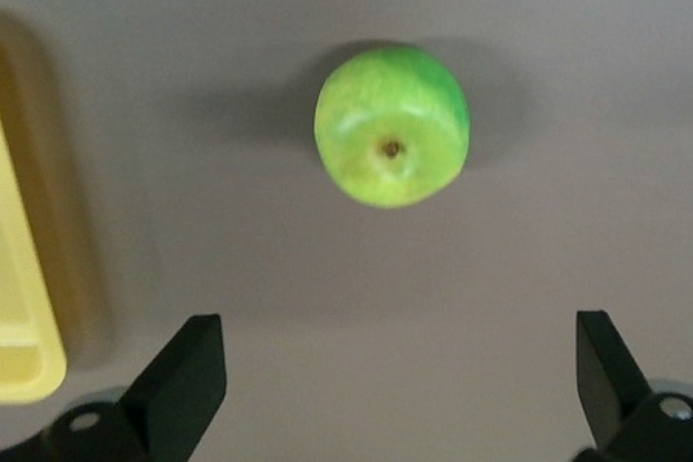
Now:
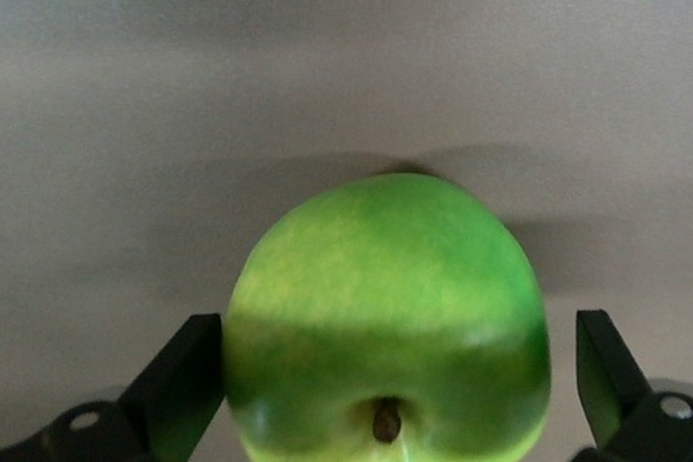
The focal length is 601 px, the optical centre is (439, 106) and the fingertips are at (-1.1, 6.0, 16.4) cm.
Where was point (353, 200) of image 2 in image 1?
[375, 53]
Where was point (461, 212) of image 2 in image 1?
[430, 62]
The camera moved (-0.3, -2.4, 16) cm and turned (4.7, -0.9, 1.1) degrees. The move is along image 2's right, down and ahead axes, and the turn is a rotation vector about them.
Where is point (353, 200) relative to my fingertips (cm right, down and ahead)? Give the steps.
In image 1: (375, 53)
Lens distortion: small
Without the rotation = (375, 53) rotated by (-4.7, 0.9, -1.1) degrees = (384, 104)
Shift in y = 104 - 200 = -96 px
Pixels from centre = 104 - 106 = -2 px
Depth = (focal length · move down - pixels from centre · move ahead) / shift = (601 · (-2.4) - (-2) · 16) / (-96) = (-1442.4 - (-32)) / (-96) = -1410.4 / (-96) = 14.7 cm
Right of the camera = (x - centre x) · depth / focal length = (353 - 439) · 14.7 / 601 = -2.1 cm
Down from the camera = (y - centre y) · depth / focal length = (200 - 106) · 14.7 / 601 = 2.3 cm
From the fingertips = (right, down, depth) - fingertips = (-2.1, 2.3, 14.7) - (-1.1, 6.0, 16.4) = (-1.0, -3.7, -1.7) cm
Between the fingers? no
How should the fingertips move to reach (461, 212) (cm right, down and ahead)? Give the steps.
In image 1: (430, 62)
Lens distortion: small
Without the rotation = (430, 62) rotated by (-4.7, 0.9, -1.1) degrees = (439, 111)
Shift in y = 111 - 212 = -101 px
Pixels from centre = 111 - 106 = 5 px
Depth = (focal length · move down - pixels from centre · move ahead) / shift = (601 · (-2.4) - 5 · 16) / (-101) = (-1442.4 - 80) / (-101) = -1522.4 / (-101) = 15.1 cm
Right of the camera = (x - centre x) · depth / focal length = (461 - 439) · 15.1 / 601 = 0.6 cm
Down from the camera = (y - centre y) · depth / focal length = (212 - 106) · 15.1 / 601 = 2.7 cm
From the fingertips = (right, down, depth) - fingertips = (0.6, 2.7, 15.1) - (-1.1, 6.0, 16.4) = (1.7, -3.3, -1.3) cm
Between the fingers? no
